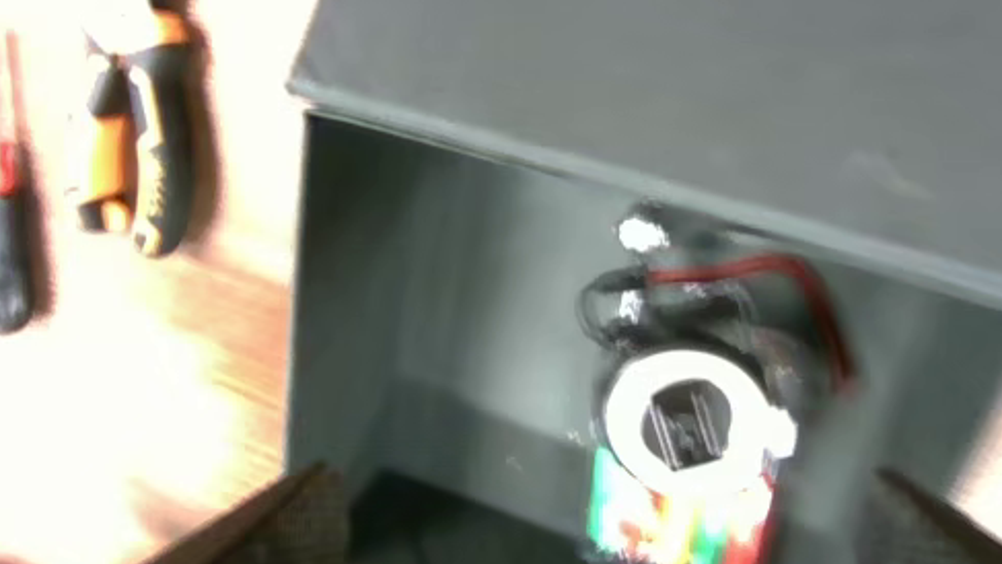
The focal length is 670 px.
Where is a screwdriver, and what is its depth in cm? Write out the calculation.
Pixel: (1, 287)
Edge pixels: (2, 48), (2, 332)
Span in the image = 332 − 48 = 284 px
Physical span ≈ 13.7 cm
Distance = focal length × physical span ÷ span in the image = 670 × 13.7 ÷ 284 = 32.3 cm
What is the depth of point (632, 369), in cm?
19.9
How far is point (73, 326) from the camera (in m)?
0.332
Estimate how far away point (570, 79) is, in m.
0.157
